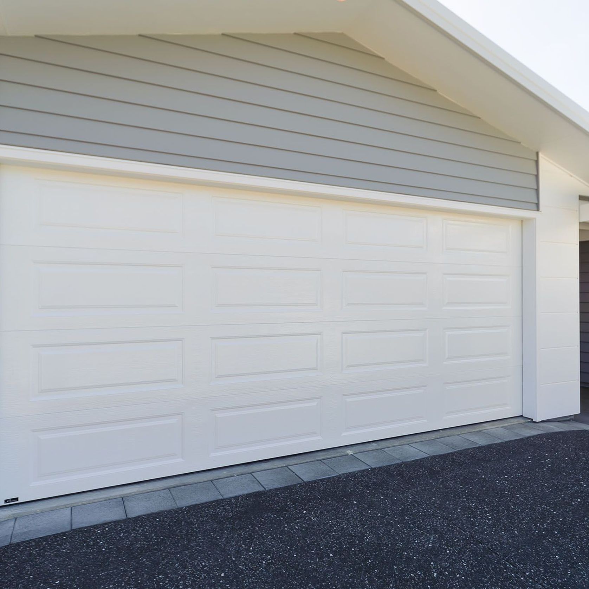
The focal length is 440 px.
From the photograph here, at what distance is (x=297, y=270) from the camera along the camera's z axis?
3.58m

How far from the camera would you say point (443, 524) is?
2.55m

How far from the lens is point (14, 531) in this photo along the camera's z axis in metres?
2.44

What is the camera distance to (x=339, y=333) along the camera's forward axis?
3742mm

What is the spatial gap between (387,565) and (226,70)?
10.8 feet

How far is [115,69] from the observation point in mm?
2885

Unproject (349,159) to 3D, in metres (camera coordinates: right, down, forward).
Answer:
(0.46, -1.12, 3.64)

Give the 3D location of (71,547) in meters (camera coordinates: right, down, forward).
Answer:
(-1.17, 1.32, 2.30)

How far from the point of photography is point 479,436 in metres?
4.13

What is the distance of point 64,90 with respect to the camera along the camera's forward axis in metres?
2.75

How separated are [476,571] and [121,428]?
2.27 meters

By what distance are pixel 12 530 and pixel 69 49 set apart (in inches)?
114

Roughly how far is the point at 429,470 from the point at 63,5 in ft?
12.8

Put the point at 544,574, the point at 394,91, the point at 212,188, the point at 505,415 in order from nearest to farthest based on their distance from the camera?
the point at 544,574, the point at 212,188, the point at 394,91, the point at 505,415

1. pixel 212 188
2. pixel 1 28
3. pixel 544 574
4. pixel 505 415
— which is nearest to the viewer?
pixel 544 574

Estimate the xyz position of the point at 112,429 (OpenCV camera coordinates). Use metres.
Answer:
(-1.23, 0.91, 2.97)

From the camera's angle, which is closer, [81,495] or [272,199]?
[81,495]

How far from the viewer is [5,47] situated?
262 centimetres

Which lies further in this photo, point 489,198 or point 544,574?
point 489,198

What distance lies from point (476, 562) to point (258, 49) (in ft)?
11.7

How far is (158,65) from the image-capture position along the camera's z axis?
3010 millimetres

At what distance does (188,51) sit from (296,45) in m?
0.87

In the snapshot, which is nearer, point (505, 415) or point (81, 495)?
point (81, 495)
